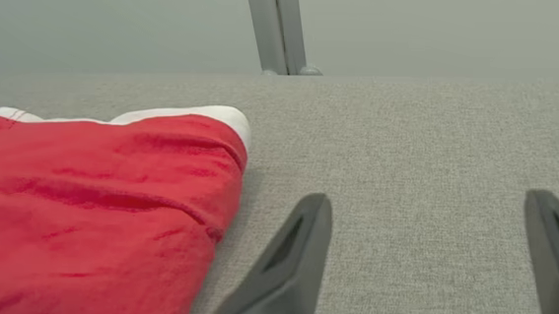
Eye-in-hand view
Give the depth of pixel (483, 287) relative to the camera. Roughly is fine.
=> About 21 centimetres
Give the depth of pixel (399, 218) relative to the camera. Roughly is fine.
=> About 26 centimetres
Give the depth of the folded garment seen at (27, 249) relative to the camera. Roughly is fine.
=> About 22 centimetres
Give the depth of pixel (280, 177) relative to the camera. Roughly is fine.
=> About 31 centimetres
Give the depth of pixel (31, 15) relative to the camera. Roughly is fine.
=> About 87 centimetres
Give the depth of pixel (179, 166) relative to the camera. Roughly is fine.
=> About 26 centimetres
